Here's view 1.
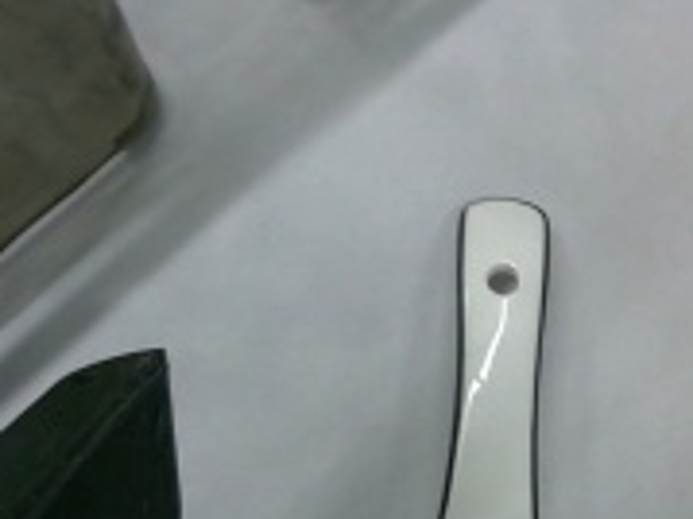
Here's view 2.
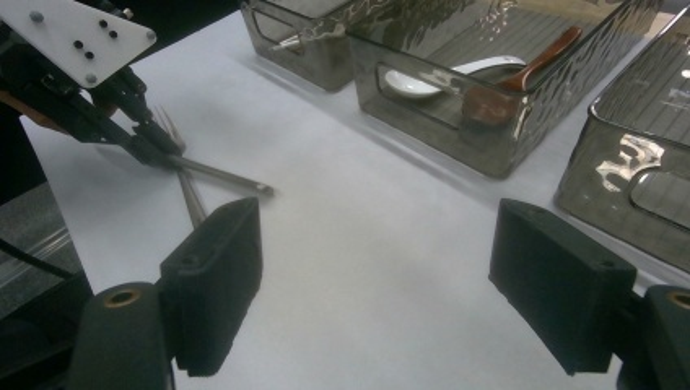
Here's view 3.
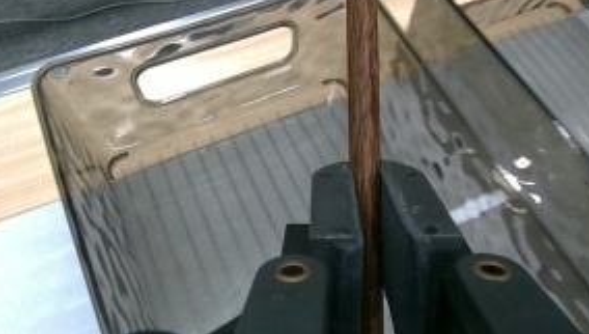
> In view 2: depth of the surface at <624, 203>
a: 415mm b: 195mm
b
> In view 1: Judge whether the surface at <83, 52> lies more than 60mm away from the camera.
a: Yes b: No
a
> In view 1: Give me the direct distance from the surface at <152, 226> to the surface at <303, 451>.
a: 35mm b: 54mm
b
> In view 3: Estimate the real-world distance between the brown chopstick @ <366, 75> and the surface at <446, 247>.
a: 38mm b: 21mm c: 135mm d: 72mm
a
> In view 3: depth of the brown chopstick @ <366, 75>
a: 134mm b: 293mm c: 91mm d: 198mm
c
